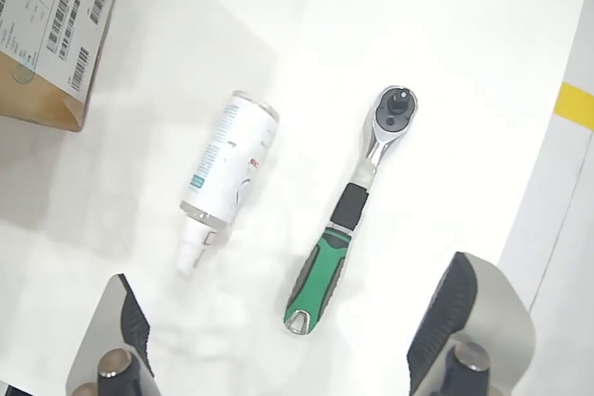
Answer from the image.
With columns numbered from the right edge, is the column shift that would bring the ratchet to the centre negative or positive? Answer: positive
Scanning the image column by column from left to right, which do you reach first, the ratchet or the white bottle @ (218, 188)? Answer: the white bottle
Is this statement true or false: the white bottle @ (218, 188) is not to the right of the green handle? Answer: true
